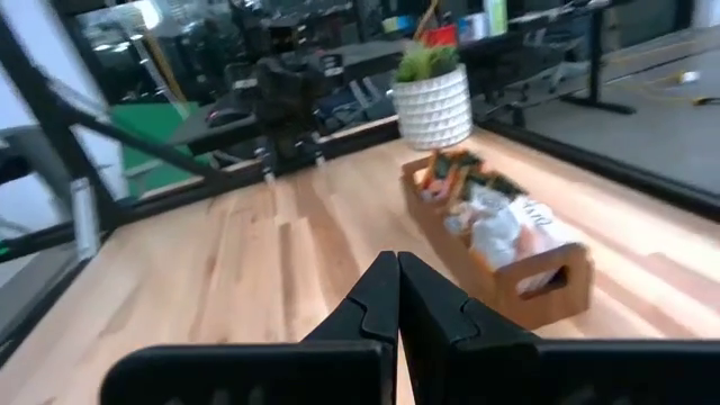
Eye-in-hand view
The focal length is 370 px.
Looking through the camera, point (519, 27) is about 292 centimeters away.
Between point (590, 199) and point (167, 54), the one that comes first in depth is point (590, 199).
The nearer to the camera, of point (135, 266) and point (690, 324), is point (690, 324).
From the viewpoint of this photo, point (470, 124) is 71 centimeters away.
Relative to the camera, point (668, 143) sits at a depth of 241 centimeters.
The Euclidean distance from point (167, 54) to point (690, 324) measures 340 centimeters.
